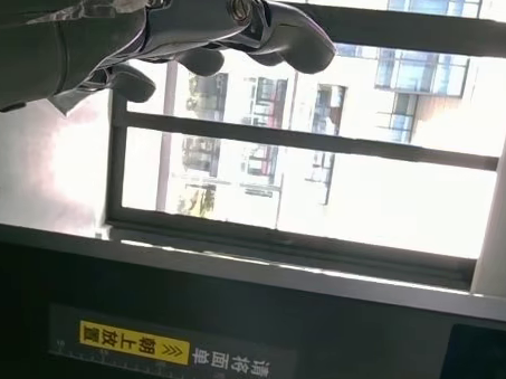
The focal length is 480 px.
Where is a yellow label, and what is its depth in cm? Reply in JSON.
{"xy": [110, 338], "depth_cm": 35.2}
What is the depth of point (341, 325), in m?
0.32
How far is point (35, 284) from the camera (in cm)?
35.3
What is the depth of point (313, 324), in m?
0.32
